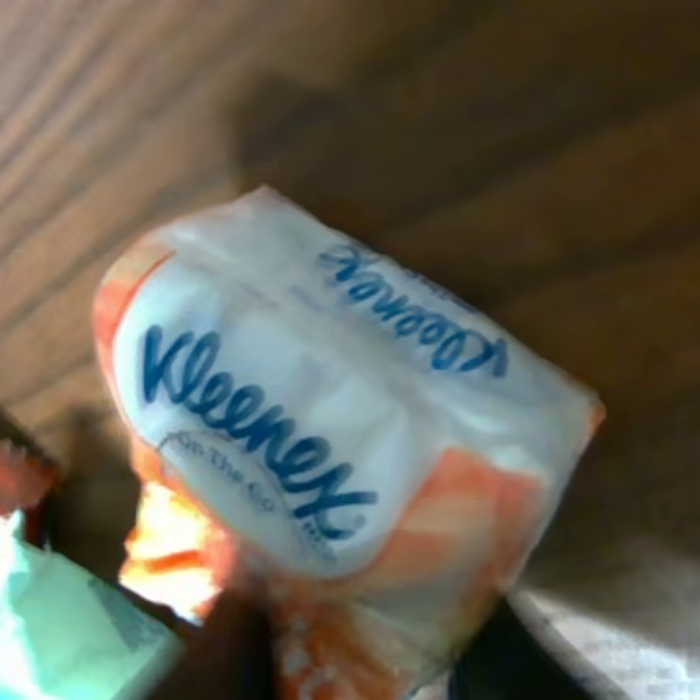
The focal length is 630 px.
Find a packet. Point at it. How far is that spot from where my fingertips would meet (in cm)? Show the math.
Where the fingertips would meet: pixel (343, 579), depth: about 9.5 cm
Packet: pixel (360, 434), depth: about 6.6 cm
Ahead = object depth - fingertip depth = 6.6 - 9.5 = -2.9 cm
Right of the fingertips: about 0.2 cm
Down from the fingertips: about -2.6 cm
Total distance = sqrt(ahead^2 + right^2 + down^2) = sqrt((-2.9)^2 + 0.2^2 + (-2.6)^2) = 3.9 cm
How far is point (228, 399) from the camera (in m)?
0.071
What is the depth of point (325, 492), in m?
0.066
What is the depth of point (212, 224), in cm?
8.1
